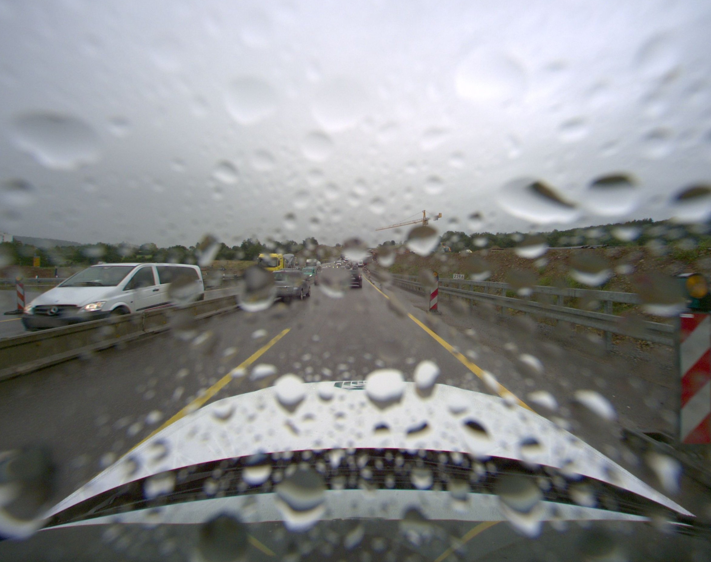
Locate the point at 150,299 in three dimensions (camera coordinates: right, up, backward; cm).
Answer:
(-600, -52, -856)

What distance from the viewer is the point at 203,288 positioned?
11651 millimetres

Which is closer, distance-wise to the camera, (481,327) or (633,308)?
(633,308)

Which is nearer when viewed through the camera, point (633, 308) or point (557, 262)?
point (633, 308)

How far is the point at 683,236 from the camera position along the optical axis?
41.6 feet

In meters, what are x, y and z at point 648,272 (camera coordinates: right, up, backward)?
(12.01, 0.34, -12.07)

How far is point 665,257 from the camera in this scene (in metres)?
12.3

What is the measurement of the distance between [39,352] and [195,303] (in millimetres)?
6395

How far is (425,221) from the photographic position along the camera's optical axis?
34.0 feet

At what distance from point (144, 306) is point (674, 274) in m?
17.0

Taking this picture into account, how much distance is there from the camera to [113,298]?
750 cm

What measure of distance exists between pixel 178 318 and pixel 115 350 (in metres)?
2.39

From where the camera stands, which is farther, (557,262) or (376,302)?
(376,302)

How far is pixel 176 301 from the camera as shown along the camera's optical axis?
32.1 feet

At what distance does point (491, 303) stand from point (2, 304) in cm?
1836

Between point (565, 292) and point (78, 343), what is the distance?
9949 millimetres

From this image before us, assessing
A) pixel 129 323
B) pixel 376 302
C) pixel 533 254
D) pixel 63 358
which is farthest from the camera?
pixel 376 302

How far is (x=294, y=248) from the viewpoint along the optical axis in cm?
1410

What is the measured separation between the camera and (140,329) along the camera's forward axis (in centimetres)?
682

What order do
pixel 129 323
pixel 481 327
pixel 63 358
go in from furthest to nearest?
pixel 481 327 > pixel 129 323 > pixel 63 358

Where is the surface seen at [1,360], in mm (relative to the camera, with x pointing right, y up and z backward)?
(-5051, -1115, -4200)

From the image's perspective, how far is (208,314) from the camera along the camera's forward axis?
993cm

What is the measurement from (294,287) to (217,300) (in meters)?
4.13
